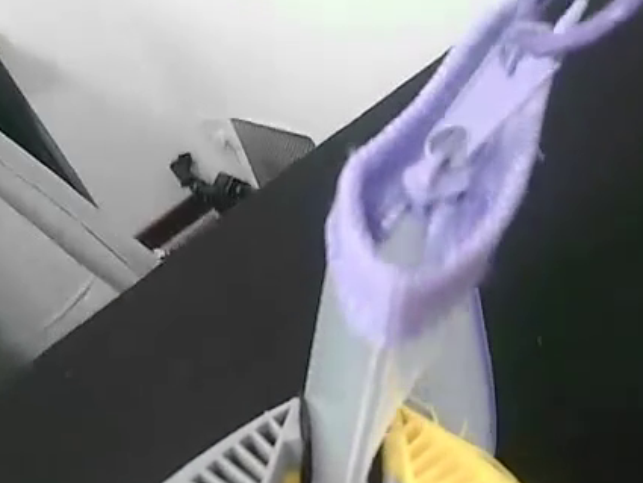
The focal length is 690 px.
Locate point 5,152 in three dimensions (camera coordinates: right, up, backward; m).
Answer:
(-0.278, 0.079, -0.627)

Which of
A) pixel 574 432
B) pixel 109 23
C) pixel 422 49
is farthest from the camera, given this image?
pixel 109 23

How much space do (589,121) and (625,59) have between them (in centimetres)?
7.3

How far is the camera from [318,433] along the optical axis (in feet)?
0.48

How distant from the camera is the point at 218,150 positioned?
1955 mm

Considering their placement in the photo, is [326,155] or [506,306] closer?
[506,306]

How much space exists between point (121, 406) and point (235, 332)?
0.246 feet

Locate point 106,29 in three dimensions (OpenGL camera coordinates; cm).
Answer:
(-51.8, 51.2, -171.1)

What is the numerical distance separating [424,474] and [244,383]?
0.850ft

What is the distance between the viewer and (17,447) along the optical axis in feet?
1.32

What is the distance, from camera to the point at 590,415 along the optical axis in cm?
29.3

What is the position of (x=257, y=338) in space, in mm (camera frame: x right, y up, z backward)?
(-37, -56, -398)

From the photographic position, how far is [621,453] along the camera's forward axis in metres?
0.28

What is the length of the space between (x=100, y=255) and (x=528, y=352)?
469 mm

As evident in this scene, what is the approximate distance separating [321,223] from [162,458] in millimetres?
177

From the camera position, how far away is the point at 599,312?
33.0cm

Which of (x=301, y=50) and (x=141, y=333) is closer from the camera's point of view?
(x=141, y=333)

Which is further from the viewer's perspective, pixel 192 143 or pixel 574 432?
pixel 192 143

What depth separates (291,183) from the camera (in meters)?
0.50

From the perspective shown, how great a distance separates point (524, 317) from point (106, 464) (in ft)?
0.76

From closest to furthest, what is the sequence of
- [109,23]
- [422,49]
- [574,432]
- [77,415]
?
1. [574,432]
2. [77,415]
3. [422,49]
4. [109,23]

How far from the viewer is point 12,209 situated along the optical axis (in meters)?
0.64

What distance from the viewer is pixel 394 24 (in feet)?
3.56
